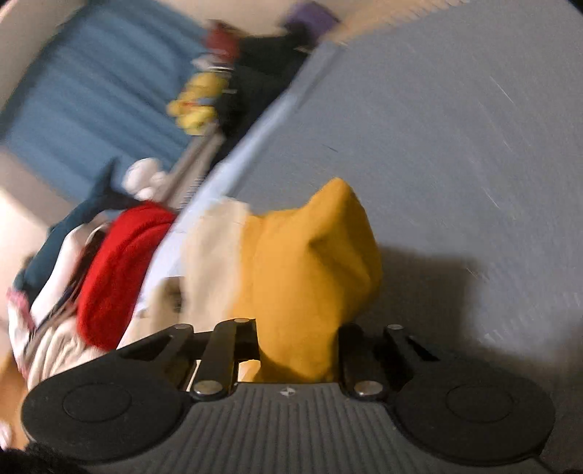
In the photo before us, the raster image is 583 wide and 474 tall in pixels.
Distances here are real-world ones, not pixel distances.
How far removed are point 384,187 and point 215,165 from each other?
82.5cm

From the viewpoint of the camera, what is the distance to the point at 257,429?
44 millimetres

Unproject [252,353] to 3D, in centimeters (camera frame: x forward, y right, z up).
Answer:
(9.4, -1.3, -3.9)

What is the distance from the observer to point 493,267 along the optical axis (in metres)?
0.120

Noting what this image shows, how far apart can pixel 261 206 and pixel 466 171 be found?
340 millimetres

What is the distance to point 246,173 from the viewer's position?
628 mm

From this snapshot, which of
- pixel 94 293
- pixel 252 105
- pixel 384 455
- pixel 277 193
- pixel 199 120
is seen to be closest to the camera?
pixel 384 455

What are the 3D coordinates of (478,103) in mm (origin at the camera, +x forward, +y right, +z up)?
(177, 172, 129)

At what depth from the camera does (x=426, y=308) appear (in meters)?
0.146

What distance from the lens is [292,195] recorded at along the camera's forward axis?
0.379 m

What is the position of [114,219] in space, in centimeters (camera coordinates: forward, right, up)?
(90.5, -67.6, 10.5)

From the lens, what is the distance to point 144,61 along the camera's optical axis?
4.649 feet

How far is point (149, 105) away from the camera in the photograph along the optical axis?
154.6cm

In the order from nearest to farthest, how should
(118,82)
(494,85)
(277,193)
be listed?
(494,85) → (277,193) → (118,82)

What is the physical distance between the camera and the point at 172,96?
158.2 centimetres

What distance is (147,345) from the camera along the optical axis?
76 millimetres

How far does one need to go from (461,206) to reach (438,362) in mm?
134

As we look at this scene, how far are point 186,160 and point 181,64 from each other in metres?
0.987

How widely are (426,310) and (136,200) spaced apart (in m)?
1.028

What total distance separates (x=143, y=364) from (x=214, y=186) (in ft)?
2.261

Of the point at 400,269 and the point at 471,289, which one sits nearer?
the point at 471,289

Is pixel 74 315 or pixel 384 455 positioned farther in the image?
pixel 74 315
